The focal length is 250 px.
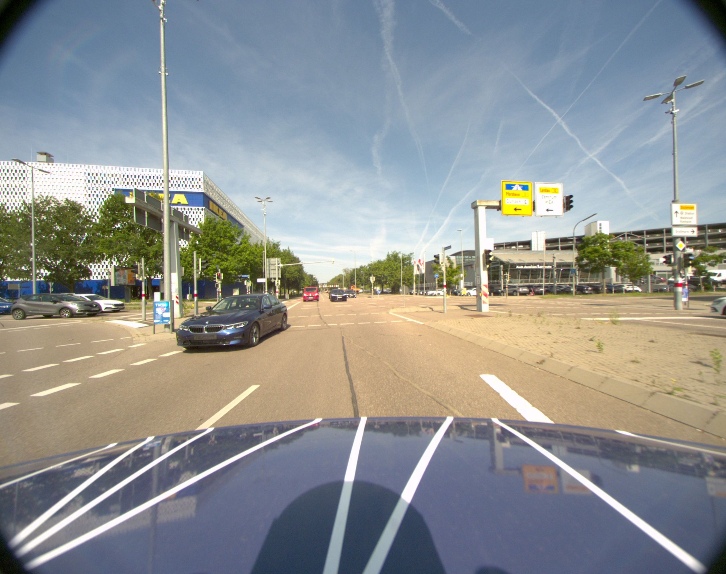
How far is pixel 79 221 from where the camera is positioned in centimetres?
4166

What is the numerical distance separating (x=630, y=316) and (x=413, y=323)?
1025 centimetres

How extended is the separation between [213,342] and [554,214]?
16549 millimetres

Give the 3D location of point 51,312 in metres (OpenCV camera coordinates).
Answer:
(-19.18, 1.37, 15.65)

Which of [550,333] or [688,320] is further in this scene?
[688,320]

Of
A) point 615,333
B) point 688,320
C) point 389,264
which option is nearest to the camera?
point 615,333

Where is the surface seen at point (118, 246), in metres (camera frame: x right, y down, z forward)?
(-39.29, -6.88, 40.79)

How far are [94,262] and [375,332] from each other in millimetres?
58696

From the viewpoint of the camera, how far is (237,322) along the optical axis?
6621 mm

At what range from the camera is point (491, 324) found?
9071mm

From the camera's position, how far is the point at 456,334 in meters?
7.61

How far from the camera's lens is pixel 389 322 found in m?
11.7

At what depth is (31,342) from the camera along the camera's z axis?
933 cm

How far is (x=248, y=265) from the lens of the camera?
47.3 metres

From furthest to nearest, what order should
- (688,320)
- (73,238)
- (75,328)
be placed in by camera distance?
(73,238) → (75,328) → (688,320)

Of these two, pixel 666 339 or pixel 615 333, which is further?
pixel 615 333

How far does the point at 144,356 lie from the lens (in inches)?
270

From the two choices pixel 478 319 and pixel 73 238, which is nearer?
pixel 478 319

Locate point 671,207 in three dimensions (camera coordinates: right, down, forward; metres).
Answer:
(17.37, -4.66, 14.43)

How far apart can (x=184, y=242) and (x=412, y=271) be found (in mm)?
54062

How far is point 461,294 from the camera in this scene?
4210 centimetres

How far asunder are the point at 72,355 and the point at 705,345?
1546cm

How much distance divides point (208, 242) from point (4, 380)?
43.3 m
